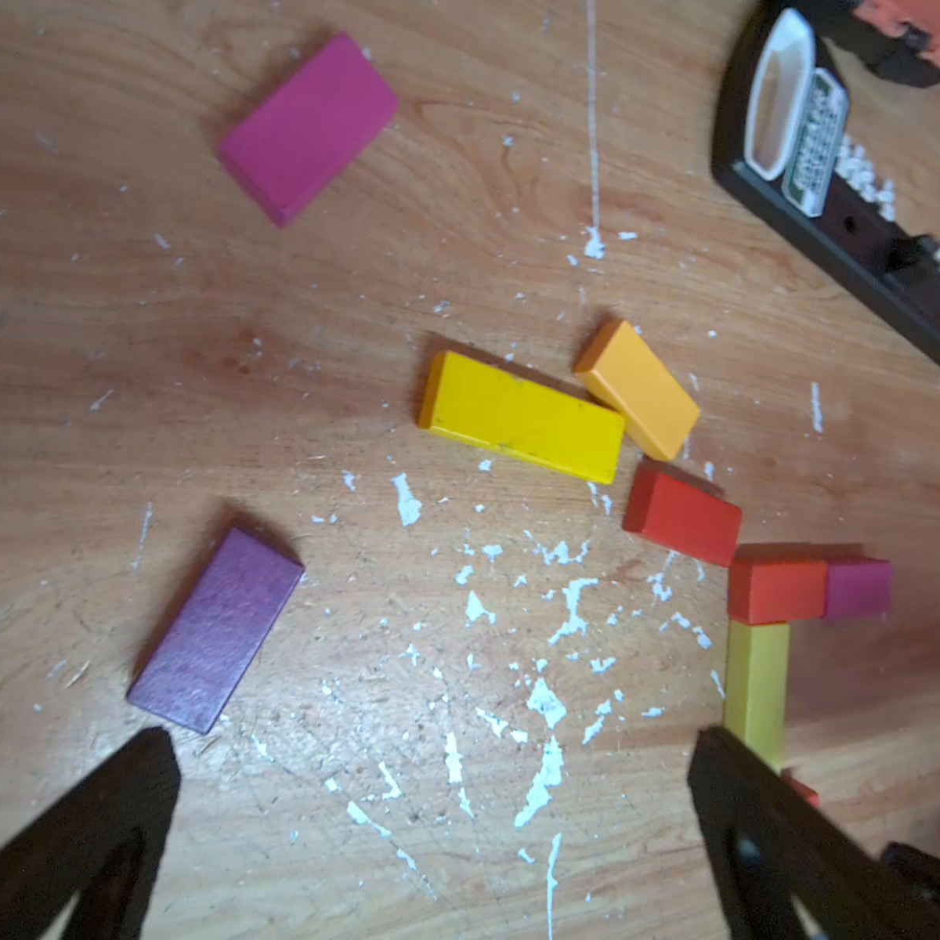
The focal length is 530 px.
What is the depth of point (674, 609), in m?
0.265
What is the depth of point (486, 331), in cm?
22.1
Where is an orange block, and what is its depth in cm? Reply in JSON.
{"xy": [779, 589], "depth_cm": 27.4}
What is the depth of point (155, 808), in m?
0.092
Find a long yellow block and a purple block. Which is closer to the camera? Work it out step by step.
Long yellow block: at (758, 644), depth ≈ 27.0 cm
Purple block: at (183, 687), depth ≈ 16.7 cm
Depths: 16.7 < 27.0
Answer: purple block
